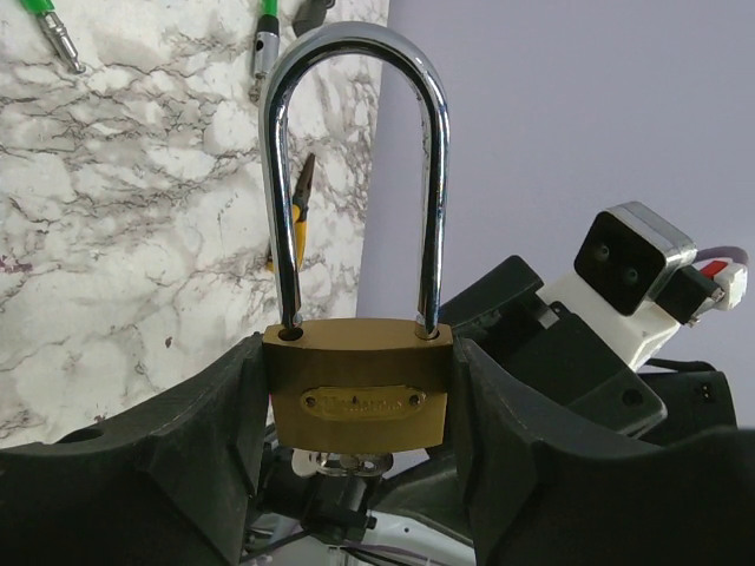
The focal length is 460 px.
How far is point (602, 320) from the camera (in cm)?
22.7
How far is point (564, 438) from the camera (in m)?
0.069
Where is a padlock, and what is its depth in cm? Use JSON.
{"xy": [358, 383], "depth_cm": 13.6}
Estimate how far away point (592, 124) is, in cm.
70.6
